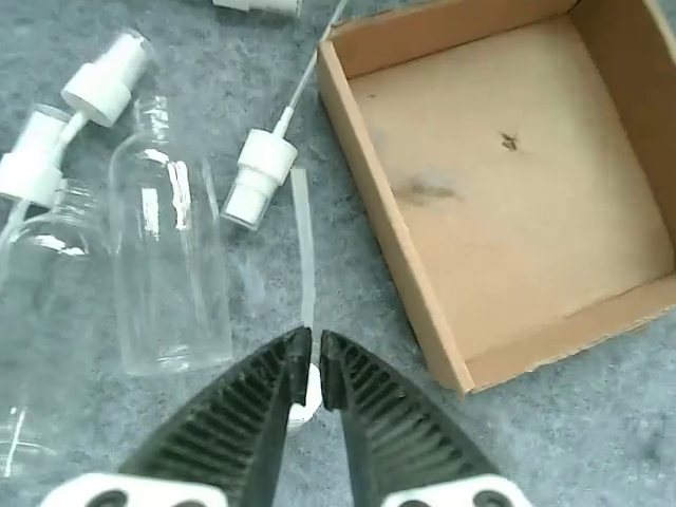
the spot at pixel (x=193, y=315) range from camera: 214 mm
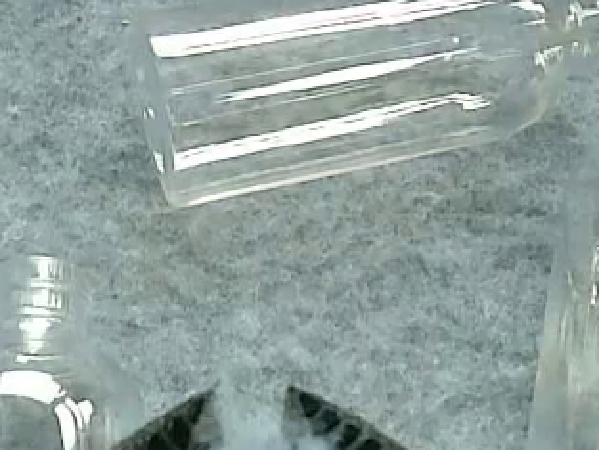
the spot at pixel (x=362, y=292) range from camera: 196 mm
